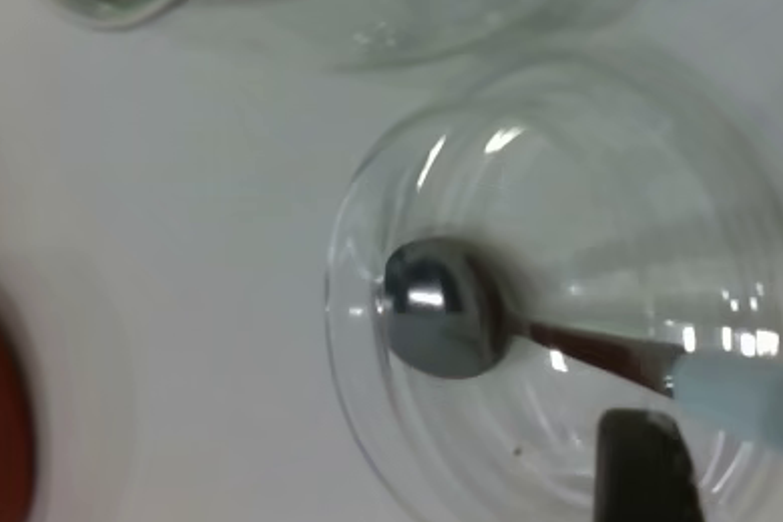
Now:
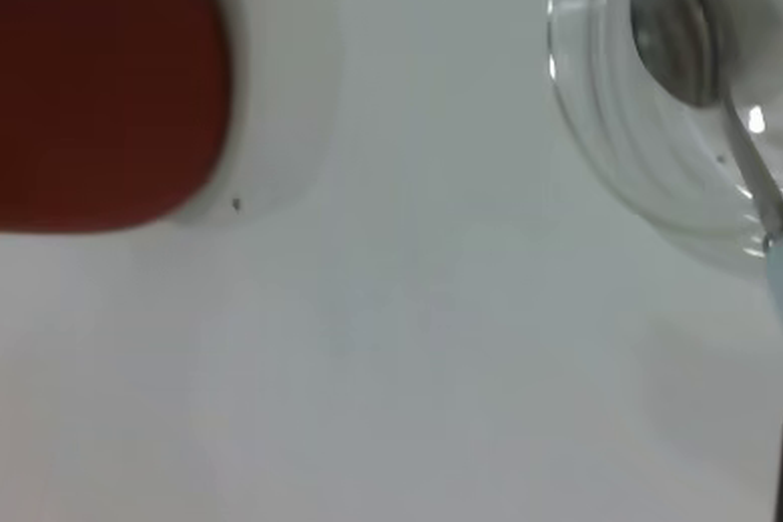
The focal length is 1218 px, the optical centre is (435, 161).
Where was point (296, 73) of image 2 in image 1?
[90, 397]
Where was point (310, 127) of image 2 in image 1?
[111, 449]
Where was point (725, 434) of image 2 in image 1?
out of view
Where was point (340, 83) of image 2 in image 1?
[131, 400]
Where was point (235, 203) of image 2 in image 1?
out of view
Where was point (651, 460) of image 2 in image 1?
out of view
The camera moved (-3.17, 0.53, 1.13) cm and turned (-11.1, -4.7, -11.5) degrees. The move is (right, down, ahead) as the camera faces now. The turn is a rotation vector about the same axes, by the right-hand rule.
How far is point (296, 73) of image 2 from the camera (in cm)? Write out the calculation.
In image 1: (90, 397)
Lens distortion: small
Corrected for the turn = (90, 397) rotated by (11.1, 4.7, 11.5) degrees = (184, 96)
Disparity in x = 184 - 296 = -112 px
Pixels from centre = 184 - 435 = -251 px
Depth = (focal length × move right - pixels from centre × move ahead) / disparity = (1218 × (-3.17) - (-251) × 1.13) / (-112) = (-3861.06 - (-283.63)) / (-112) = -3577.43 / (-112) = 31.9 cm
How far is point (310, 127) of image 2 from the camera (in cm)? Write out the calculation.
In image 1: (111, 449)
Lens distortion: small
Corrected for the turn = (111, 449) rotated by (11.1, 4.7, 11.5) degrees = (196, 149)
Disparity in x = 196 - 310 = -114 px
Pixels from centre = 196 - 435 = -239 px
Depth = (focal length × move right - pixels from centre × move ahead) / disparity = (1218 × (-3.17) - (-239) × 1.13) / (-114) = (-3861.06 - (-270.07)) / (-114) = -3590.99 / (-114) = 31.5 cm
